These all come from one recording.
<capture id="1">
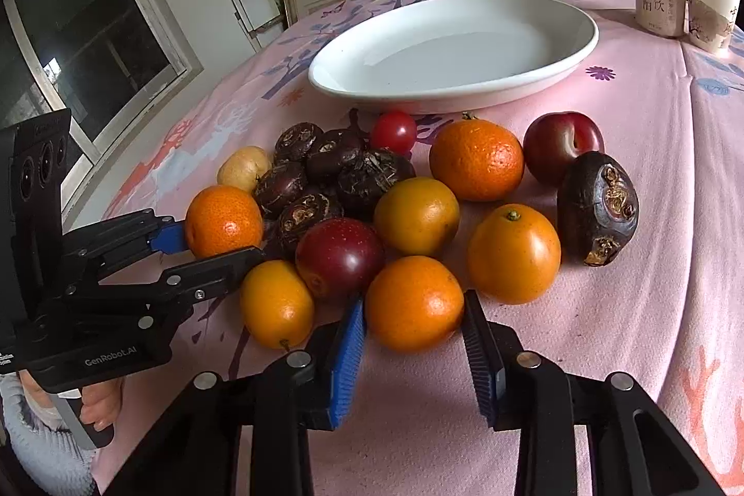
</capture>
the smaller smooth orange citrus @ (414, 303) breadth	35 millimeters.
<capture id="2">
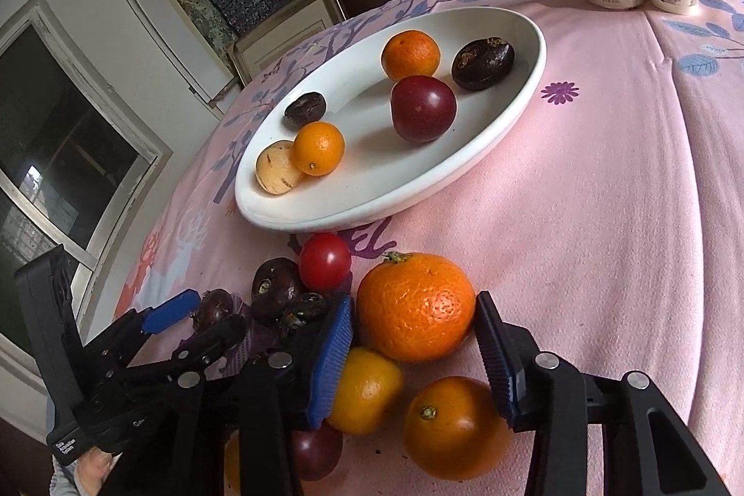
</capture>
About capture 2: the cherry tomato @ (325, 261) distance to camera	155 millimeters.
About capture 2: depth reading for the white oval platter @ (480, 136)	131 millimeters.
